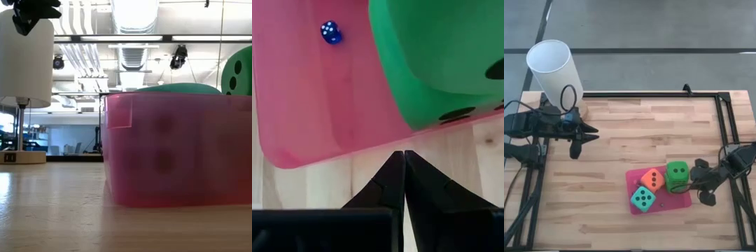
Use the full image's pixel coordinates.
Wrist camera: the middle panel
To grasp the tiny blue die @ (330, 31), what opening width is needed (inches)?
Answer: 0.6 inches, roughly.
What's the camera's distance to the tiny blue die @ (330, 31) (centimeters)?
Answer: Maybe 18.9 centimeters.
